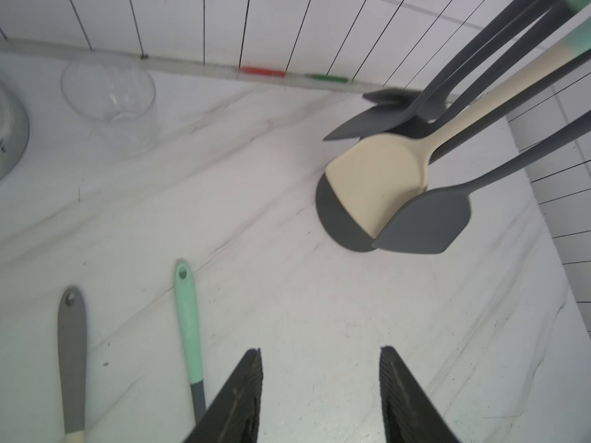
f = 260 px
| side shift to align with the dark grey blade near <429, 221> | Right: 0.117 meters. |
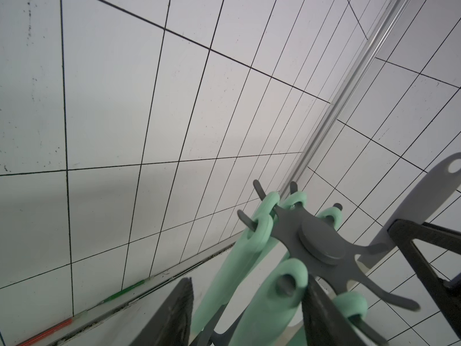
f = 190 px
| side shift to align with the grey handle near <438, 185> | Right: 0.152 meters. |
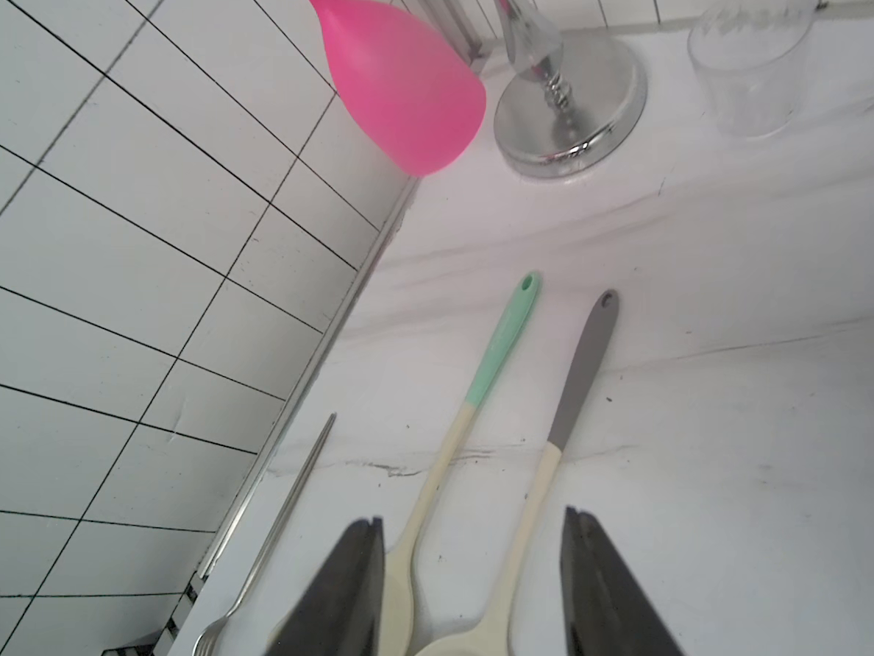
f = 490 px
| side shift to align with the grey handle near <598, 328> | Right: 0.095 meters. |
